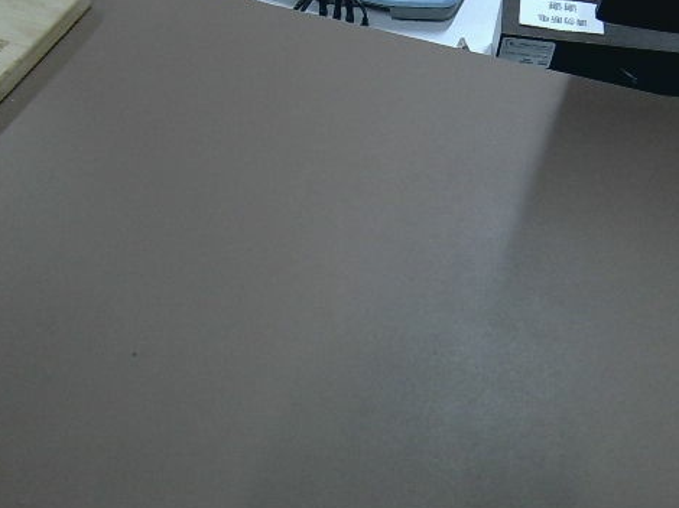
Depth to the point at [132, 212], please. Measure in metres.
0.46
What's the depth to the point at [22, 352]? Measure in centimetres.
40
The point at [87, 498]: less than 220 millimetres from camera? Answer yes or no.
No
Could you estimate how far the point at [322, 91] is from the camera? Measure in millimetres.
530
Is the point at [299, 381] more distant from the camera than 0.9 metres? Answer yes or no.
No
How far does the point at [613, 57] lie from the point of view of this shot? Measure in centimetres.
63
